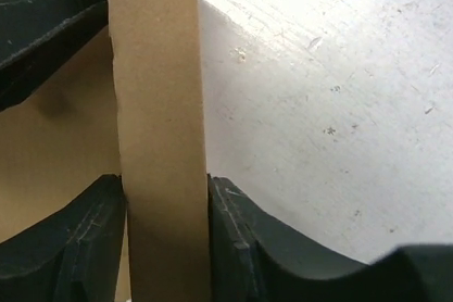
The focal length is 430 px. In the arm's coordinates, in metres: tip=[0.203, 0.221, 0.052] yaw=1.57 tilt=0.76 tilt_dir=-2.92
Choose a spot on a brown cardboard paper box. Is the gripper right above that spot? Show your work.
Brown cardboard paper box: pixel (54, 142)
Where the gripper would land: (156, 168)
Error right in the picture ≈ -0.059 m
Error up in the picture ≈ -0.002 m
Picture right, in the arm's axes = (cos(yaw), sin(yaw)) = (cos(1.57), sin(1.57)) = (0.001, 1.000)
Picture up, in the arm's axes = (-sin(yaw), cos(yaw)) = (-1.000, 0.001)
Move = error right * picture right + error up * picture up = -0.059 * (0.001, 1.000) + (-0.002) * (-1.000, 0.001) = (0.002, -0.059) m
Target = tip + move = (0.203, 0.221) + (0.002, -0.059) = (0.205, 0.162) m
Distance to move = sqrt(0.002^2 + (-0.059)^2) = 0.059 m
Lined up (within 0.02 m)? 0.059 >= 0.02, so no
